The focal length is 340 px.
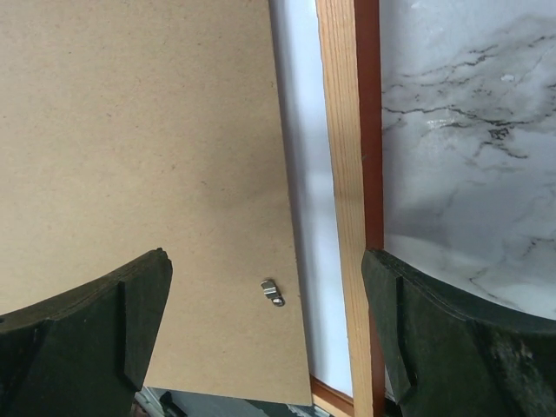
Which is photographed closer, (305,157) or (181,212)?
(305,157)

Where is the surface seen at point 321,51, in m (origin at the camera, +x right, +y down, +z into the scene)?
(0.016, -0.060, 0.128)

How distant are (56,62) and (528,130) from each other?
0.698 feet

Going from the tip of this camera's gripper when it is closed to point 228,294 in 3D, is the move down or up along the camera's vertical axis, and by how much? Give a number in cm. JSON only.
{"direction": "down", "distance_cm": 3.4}

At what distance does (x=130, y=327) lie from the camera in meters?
0.107

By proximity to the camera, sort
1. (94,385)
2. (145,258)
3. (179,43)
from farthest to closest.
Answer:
(179,43) > (145,258) > (94,385)

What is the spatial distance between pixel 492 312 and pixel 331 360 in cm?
19.4

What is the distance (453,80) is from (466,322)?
0.085m

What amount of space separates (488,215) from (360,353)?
10.8 cm

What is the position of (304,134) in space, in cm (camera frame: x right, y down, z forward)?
(1.2, -3.7, 16.7)

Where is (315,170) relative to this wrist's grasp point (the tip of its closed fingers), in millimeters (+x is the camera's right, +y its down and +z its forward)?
(24, -40, 24)

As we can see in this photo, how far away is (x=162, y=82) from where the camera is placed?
0.167 m

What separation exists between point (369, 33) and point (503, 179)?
0.071 metres

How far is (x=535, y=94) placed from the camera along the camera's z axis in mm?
104

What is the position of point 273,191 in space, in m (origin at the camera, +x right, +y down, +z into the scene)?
(-0.004, -0.010, 0.179)

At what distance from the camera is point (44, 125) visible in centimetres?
19.2

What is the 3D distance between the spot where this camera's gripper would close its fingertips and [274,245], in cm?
4.5

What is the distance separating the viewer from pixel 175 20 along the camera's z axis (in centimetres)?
15.4

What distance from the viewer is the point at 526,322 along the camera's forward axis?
6.6cm

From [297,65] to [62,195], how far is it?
0.166 meters

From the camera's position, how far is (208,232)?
7.87 inches

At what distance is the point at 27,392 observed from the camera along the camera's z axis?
65 millimetres

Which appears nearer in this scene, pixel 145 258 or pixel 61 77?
pixel 145 258

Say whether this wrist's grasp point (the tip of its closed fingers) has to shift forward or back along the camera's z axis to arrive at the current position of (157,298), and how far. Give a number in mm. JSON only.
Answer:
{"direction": "back", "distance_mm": 19}

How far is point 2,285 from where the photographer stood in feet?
0.870

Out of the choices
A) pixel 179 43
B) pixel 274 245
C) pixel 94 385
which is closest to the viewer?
pixel 94 385

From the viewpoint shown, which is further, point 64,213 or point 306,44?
point 64,213
